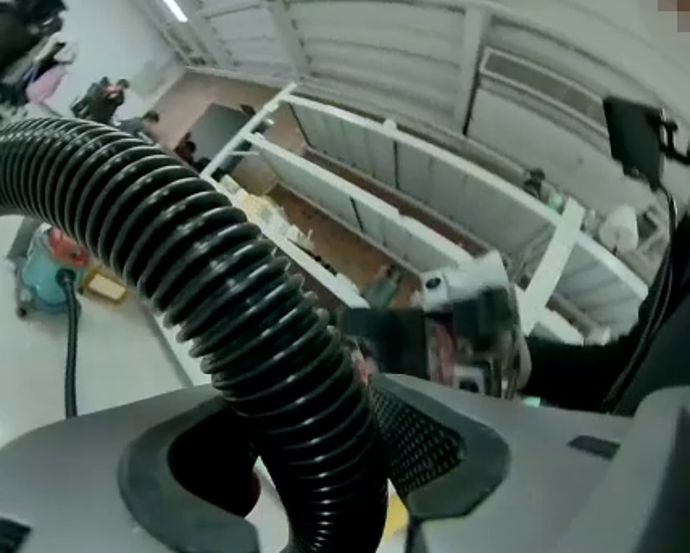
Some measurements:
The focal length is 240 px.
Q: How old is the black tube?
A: Can't tell from the photo.
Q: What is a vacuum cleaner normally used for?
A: It is used to suck up dust and dirt.
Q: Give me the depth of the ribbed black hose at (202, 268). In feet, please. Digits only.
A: 0.2
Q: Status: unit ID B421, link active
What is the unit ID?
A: B421
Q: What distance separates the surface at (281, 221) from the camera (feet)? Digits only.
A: 4.7
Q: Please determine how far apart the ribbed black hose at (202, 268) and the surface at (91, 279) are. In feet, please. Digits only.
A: 5.7
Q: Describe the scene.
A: A thick ribbed black tube curves across the foreground, in front of a grey piece with dark-edged openings. Behind it is a bright indoor workspace with white shelving or benches, a few people in the background and a teal and red machine on the pale floor at left. A dark-sleeved arm reaches in from the right near a blurry device.
